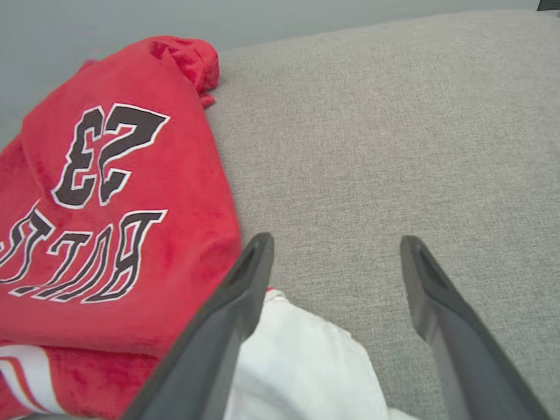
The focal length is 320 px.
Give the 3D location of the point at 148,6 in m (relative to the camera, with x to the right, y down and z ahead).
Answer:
(-0.217, -0.336, 0.559)

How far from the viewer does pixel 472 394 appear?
0.056 m

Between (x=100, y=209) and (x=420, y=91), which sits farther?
(x=420, y=91)

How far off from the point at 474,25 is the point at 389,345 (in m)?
0.353

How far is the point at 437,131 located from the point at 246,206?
0.155 m

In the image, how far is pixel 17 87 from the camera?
747mm

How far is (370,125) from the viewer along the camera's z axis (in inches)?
9.90

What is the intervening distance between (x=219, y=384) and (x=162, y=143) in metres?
0.207

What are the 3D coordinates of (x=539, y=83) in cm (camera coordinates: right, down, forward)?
(22.2, -10.9, 24.6)

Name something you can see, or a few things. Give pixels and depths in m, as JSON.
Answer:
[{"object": "sleeve", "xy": [305, 377], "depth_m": 0.128}]

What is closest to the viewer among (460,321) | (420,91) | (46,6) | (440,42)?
(460,321)

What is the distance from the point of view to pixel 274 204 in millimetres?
225

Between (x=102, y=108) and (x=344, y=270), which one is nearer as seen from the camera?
(x=344, y=270)

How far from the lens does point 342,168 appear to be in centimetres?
23.0

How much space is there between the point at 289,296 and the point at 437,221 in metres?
0.103

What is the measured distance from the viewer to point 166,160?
0.768 ft

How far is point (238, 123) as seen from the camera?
28.6 centimetres

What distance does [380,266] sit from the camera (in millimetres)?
183
